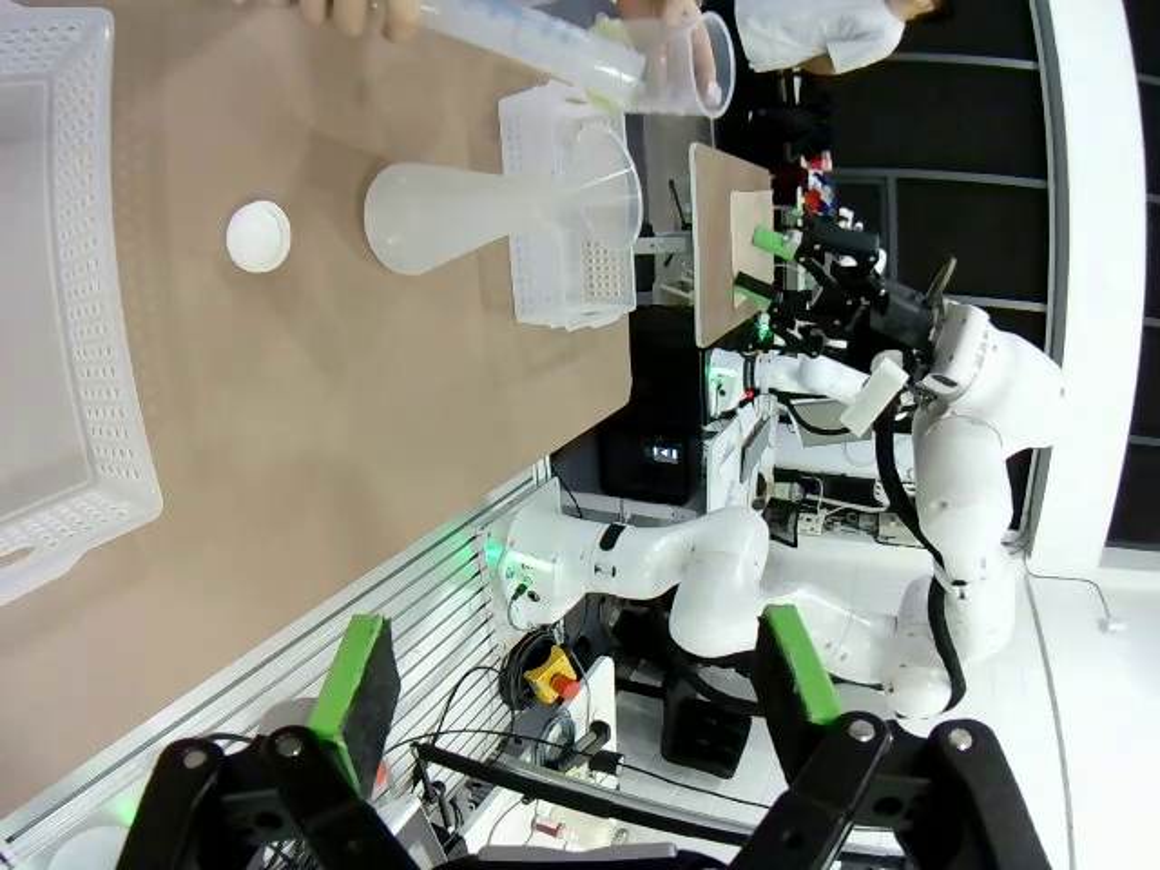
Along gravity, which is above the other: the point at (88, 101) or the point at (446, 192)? The point at (446, 192).
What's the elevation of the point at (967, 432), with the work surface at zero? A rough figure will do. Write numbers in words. Fifty-one centimetres.
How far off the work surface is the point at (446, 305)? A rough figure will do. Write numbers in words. Zero centimetres.
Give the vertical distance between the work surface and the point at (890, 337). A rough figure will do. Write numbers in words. Forty-two centimetres.
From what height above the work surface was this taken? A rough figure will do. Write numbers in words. Forty-one centimetres.
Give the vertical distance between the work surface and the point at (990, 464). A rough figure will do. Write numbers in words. Fifty-three centimetres.
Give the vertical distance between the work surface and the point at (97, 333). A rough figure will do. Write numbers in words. Five centimetres.
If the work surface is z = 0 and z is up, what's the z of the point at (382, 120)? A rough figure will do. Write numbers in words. Zero centimetres.
